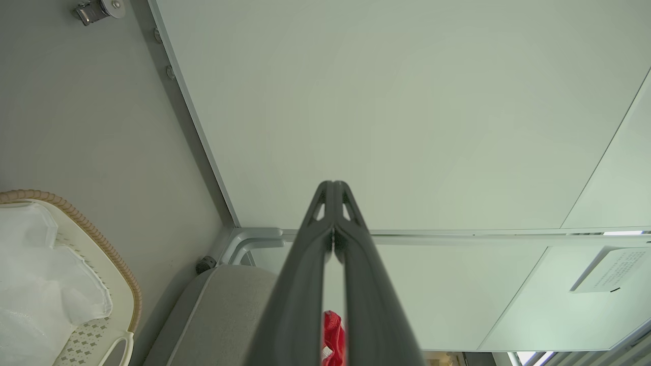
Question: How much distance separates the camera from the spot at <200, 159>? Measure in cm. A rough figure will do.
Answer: It's roughly 82 cm from the lens.

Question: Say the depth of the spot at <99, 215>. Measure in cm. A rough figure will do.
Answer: It's roughly 49 cm from the lens.

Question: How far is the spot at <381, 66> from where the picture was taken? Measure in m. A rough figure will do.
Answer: The depth is 0.58 m.

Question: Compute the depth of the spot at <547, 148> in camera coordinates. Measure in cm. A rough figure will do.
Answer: 63 cm.

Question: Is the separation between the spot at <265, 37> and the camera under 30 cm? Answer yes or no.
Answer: No

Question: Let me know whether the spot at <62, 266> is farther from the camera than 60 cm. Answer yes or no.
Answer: No

